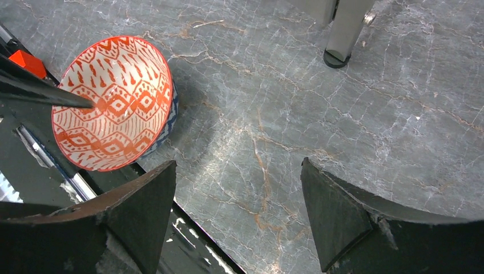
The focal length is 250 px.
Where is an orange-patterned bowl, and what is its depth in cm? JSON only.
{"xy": [118, 74], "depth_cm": 24.4}
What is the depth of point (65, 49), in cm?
30.0
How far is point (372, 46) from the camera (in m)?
0.22
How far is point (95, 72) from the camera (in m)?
0.23
